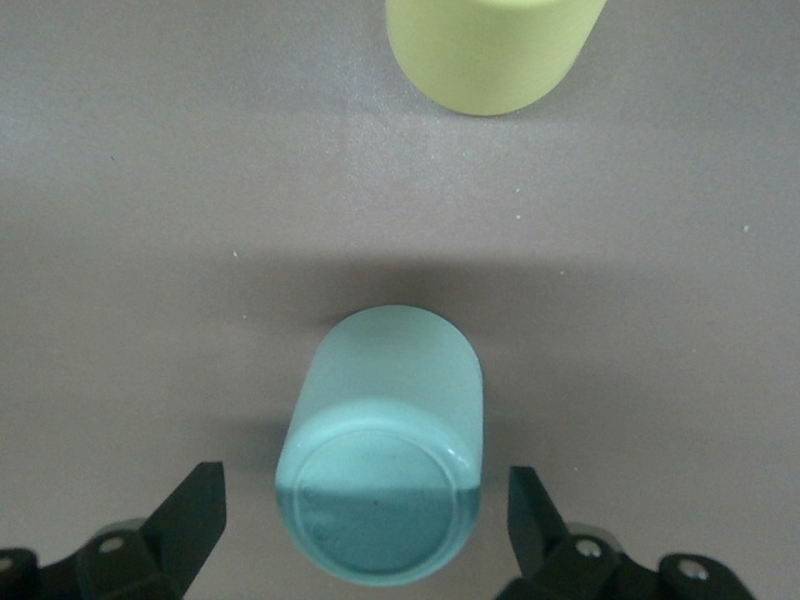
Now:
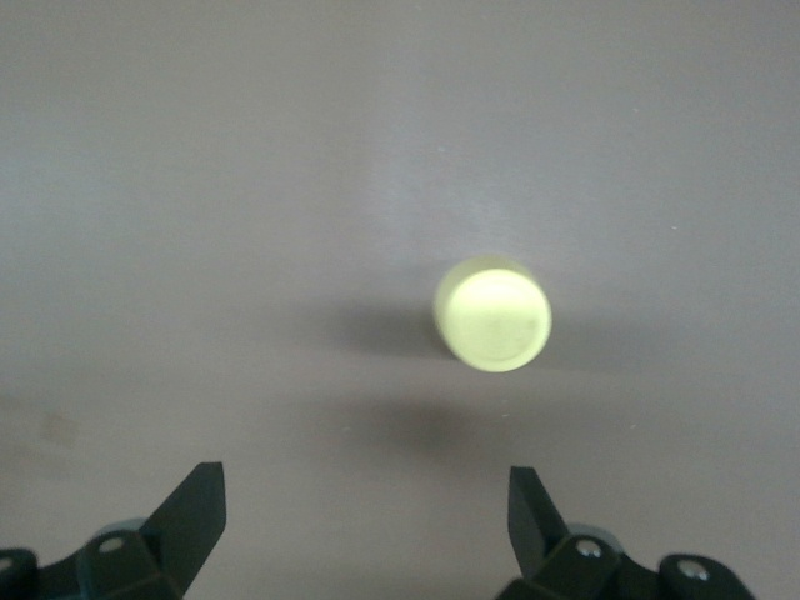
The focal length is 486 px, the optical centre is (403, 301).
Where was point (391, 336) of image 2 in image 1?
[302, 74]
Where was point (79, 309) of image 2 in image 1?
out of view
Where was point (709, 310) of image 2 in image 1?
out of view
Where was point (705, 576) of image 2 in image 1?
on the gripper
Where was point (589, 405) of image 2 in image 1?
[663, 193]
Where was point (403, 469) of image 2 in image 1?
[333, 323]
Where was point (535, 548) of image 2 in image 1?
on the gripper
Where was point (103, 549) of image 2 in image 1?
on the gripper
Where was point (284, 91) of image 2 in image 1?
out of view
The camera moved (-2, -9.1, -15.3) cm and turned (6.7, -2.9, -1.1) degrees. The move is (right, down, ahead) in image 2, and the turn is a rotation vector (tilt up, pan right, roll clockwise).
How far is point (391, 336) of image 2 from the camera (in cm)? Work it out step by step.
Match in image 1: (302, 74)
Lens distortion: small
With the camera's turn undone = (302, 74) rotated by (-6.7, 2.9, 1.1) degrees = (335, 140)
Shift in y = 140 − 336 = -196 px
Pixels from centre = 140 − 301 = -161 px
Depth = (focal length × move down − pixels from centre × move ahead) ÷ shift = (486 × (-9.1) − (-161) × (-15.3)) ÷ (-196) = (-4422.6 − 2463.3) ÷ (-196) = -6885.9 ÷ (-196) = 35.1 cm
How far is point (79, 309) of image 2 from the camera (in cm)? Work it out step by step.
Match in image 1: out of view, so can't triangulate
Estimated depth ≈ 37.6 cm
